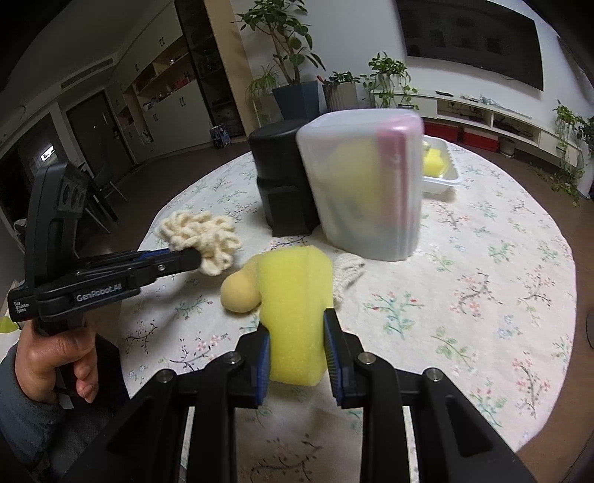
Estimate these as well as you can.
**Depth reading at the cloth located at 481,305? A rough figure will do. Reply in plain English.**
Measured from the camera, the cloth located at 481,305 is 6 inches away.

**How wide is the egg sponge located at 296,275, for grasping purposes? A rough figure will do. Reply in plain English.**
Measured across, the egg sponge located at 296,275 comes to 1 inch.

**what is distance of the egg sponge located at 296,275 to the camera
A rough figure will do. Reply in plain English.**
In camera coordinates, the egg sponge located at 296,275 has a depth of 4 inches.

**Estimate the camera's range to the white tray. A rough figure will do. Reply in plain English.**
Seen from the camera, the white tray lies at a depth of 10 inches.

